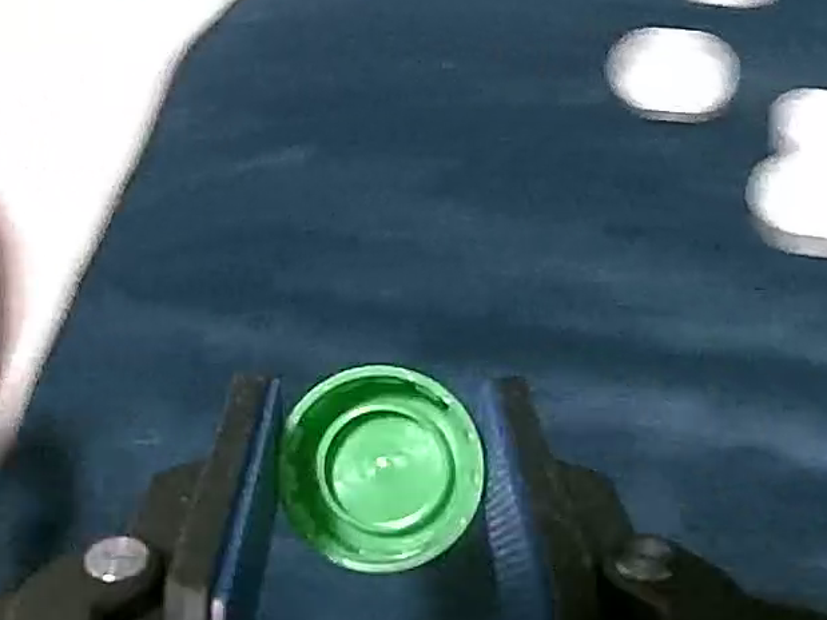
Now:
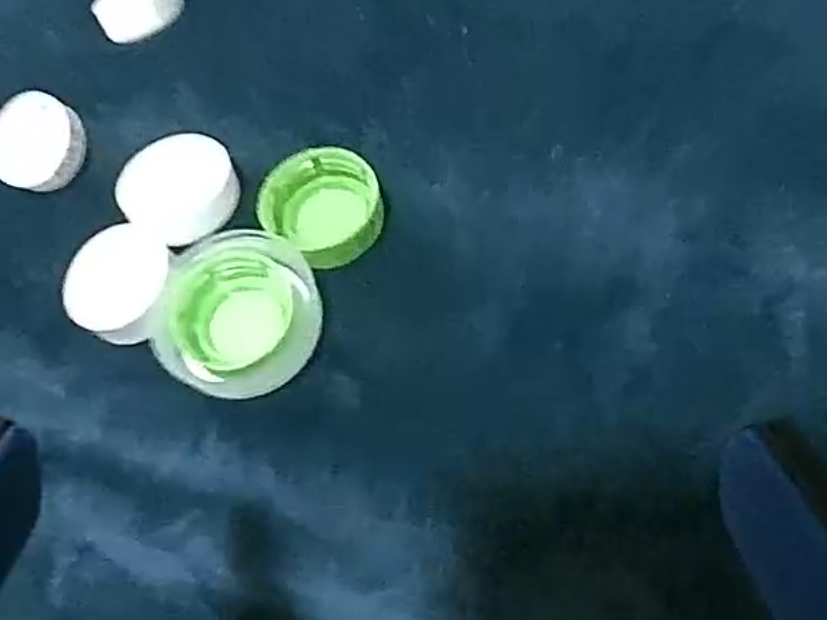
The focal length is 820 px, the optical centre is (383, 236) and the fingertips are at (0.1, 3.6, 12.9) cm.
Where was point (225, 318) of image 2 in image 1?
out of view
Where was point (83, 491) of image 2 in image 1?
[761, 392]
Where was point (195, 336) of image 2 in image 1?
out of view
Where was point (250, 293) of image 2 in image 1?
out of view
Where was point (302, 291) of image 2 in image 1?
out of view
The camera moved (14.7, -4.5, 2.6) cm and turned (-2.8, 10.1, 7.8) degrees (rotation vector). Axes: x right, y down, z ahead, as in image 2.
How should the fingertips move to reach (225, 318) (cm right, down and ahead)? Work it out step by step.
Match in image 1: out of view, so can't triangulate
Depth ≈ 18.8 cm
Right of the camera = (x − centre x) × depth / focal length = (225 − 383) × 18.8 / 820 = -3.6 cm
Down from the camera = (y − centre y) × depth / focal length = (318 − 236) × 18.8 / 820 = 1.9 cm
Offset = (right, down, depth) − fingertips = (-3.6, 1.9, 18.8) − (0.1, 3.6, 12.9) = (-3.7, -1.7, 5.9) cm
Between the fingers? no
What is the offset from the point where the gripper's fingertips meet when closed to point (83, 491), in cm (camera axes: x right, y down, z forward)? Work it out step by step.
Match in image 1: (761, 392)
Lens distortion: too large to triangulate
Depth ≈ 18.8 cm
Right of the camera ≈ -7.5 cm
Down from the camera ≈ 6.4 cm
Offset = (right, down, depth) − fingertips = (-7.5, 6.4, 18.8) − (0.1, 3.6, 12.9) = (-7.6, 2.8, 5.9) cm
Between the fingers? no
